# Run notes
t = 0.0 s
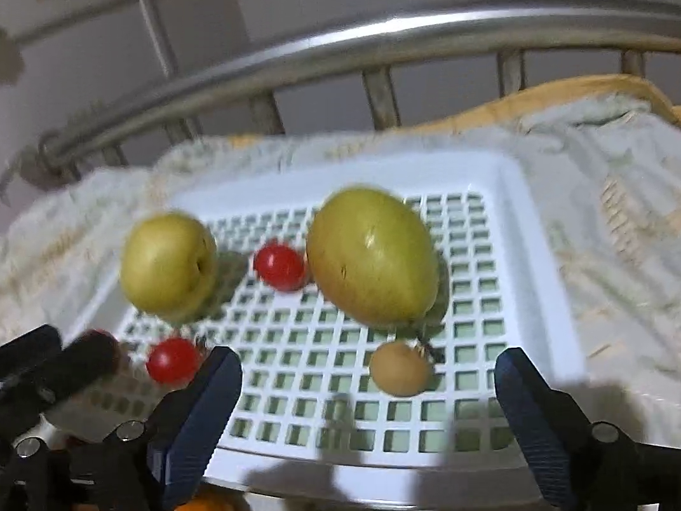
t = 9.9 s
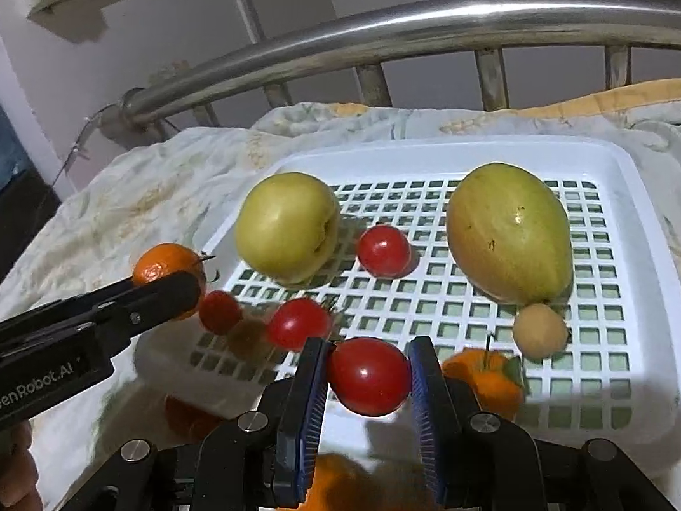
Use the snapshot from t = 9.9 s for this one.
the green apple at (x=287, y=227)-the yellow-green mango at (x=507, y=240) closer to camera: yellow-green mango
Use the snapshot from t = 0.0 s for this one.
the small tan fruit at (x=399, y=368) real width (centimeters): 3
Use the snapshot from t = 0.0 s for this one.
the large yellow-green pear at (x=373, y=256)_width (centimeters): 7
